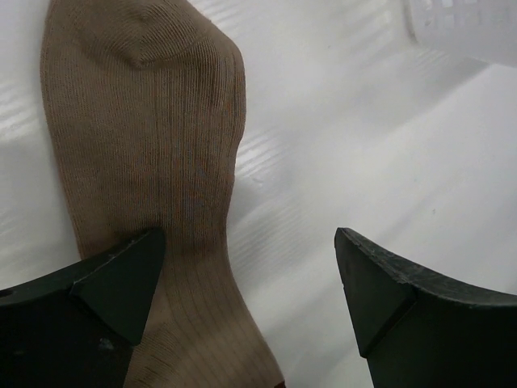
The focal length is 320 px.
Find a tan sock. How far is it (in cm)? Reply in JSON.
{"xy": [142, 80], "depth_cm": 12.4}
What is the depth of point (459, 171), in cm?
27.4
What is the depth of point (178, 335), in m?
0.170
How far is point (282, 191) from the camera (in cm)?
18.2
